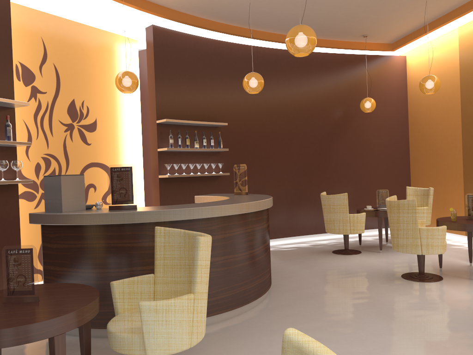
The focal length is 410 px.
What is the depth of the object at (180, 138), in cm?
663.7
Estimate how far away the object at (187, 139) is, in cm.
674.6
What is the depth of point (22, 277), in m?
2.395
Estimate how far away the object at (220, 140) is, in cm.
718.4
